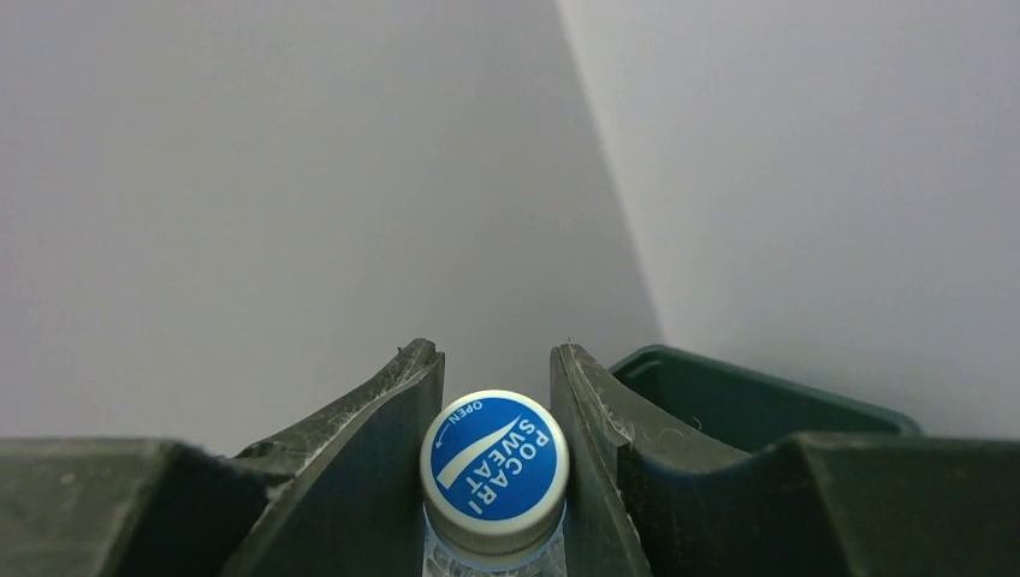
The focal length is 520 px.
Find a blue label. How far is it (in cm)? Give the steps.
Pixel: (493, 447)
Edges: (432, 459), (556, 459)
Size in pixels = 556 − 432 = 124 px
True size ≈ 2.4 cm
Depth = focal length × true size ÷ size in pixels = 520 × 2.4 ÷ 124 = 10.1 cm
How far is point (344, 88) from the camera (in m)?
0.468
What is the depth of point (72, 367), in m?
0.388
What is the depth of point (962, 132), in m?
0.295
